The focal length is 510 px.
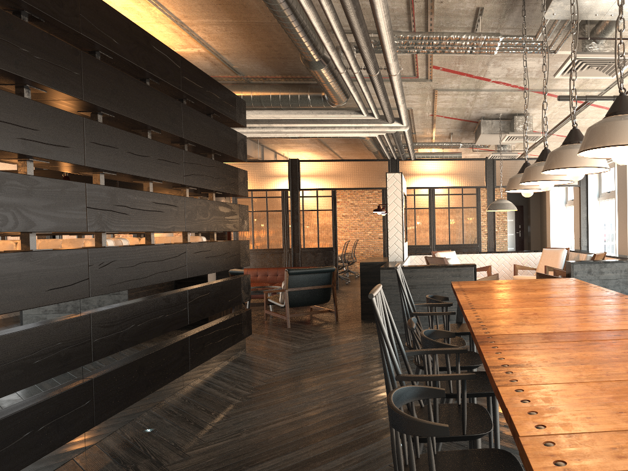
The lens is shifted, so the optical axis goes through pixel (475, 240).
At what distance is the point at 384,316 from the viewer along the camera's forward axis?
225cm

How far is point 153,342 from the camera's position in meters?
3.80

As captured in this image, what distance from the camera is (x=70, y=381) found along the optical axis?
2.91 meters

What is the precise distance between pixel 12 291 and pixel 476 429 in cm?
233

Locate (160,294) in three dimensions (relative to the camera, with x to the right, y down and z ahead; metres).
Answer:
(-2.41, 0.41, 3.91)

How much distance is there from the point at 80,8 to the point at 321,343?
384 centimetres

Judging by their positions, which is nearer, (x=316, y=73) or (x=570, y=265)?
(x=316, y=73)

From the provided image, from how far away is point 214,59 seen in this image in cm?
533

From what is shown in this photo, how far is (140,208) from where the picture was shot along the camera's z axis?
3564mm

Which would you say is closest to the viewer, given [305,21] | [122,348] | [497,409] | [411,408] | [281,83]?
[411,408]

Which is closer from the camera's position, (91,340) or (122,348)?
(91,340)

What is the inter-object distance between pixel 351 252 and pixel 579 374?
12.9m

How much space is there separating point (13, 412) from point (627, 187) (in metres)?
8.11

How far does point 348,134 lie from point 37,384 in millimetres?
5483

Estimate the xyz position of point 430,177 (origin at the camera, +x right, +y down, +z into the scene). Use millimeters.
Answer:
(-937, -1291, 10434)

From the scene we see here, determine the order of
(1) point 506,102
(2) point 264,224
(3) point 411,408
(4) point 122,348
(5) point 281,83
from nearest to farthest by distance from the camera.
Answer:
(3) point 411,408 → (4) point 122,348 → (5) point 281,83 → (1) point 506,102 → (2) point 264,224

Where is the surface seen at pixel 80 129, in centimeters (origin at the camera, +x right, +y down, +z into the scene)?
(-230, -65, 296)

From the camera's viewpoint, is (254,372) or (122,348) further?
(254,372)

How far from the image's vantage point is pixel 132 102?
349 cm

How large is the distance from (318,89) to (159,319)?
3.21 metres

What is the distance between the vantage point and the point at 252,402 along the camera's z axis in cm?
384

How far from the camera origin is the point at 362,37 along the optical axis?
3.78 metres

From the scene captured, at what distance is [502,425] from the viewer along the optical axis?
10.7 ft
